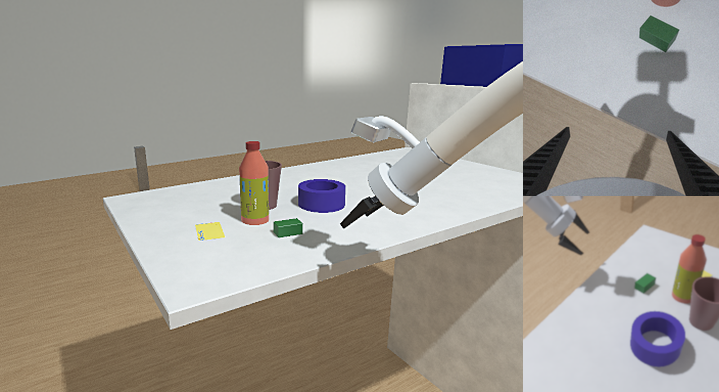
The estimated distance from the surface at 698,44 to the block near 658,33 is 7.3 centimetres.
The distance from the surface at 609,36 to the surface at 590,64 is 6.3 centimetres.
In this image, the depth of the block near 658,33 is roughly 23.6 centimetres.
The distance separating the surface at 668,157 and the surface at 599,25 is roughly 102.3 centimetres.
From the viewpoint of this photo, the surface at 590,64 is 25.6 centimetres away.
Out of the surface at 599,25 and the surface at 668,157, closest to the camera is the surface at 599,25.
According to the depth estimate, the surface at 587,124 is 117.4 centimetres from the camera.
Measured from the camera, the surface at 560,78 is 25.2 centimetres away.
